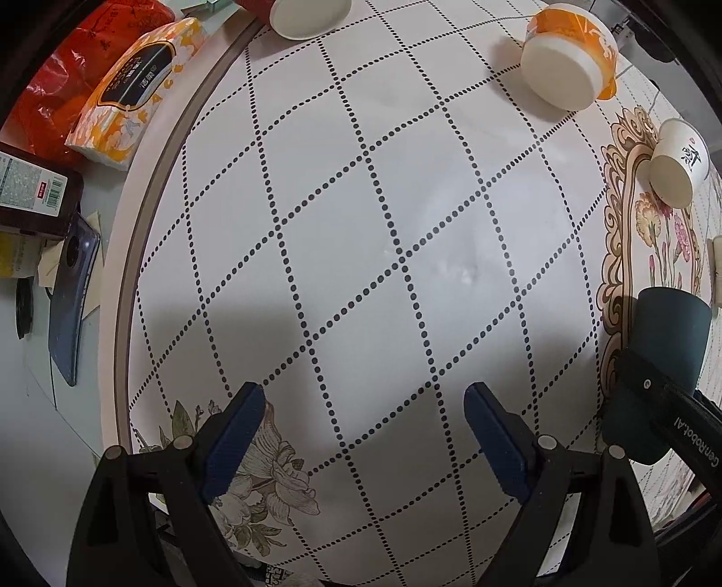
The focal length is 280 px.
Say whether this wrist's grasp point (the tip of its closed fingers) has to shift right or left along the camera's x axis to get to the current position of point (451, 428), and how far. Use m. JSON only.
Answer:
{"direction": "right", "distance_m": 0.047}

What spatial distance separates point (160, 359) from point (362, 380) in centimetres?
12.8

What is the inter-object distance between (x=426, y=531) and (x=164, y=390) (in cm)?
19.3

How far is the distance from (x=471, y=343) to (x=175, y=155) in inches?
8.65

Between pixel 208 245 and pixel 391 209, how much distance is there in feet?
0.34

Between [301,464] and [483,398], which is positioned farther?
[301,464]

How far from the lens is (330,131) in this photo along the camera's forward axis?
132 mm

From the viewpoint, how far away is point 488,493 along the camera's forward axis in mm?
132

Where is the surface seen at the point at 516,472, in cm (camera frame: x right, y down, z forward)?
(4.5, 4.9, 6.1)

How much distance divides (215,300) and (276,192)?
6.7cm

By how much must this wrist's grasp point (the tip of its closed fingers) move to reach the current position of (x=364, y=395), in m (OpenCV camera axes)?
(0.001, 0.009, 0.004)

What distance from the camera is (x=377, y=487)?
135mm

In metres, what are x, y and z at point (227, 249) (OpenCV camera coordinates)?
(-0.074, -0.031, 0.136)

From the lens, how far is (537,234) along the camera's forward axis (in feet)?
0.42

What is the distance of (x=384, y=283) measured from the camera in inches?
5.23

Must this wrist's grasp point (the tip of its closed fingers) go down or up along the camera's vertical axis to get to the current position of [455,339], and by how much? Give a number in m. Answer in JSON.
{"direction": "up", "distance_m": 0.019}

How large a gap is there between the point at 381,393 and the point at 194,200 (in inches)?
6.08

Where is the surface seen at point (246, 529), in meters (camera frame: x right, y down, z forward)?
(-0.084, 0.161, 0.139)

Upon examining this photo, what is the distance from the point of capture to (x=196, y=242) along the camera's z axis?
0.448 ft

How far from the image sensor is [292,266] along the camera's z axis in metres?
0.13

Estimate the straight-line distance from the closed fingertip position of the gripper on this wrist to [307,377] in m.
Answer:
0.03

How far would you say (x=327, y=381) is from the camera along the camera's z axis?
5.30 inches

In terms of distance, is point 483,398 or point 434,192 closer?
point 483,398

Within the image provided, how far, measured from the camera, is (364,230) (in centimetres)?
13.3
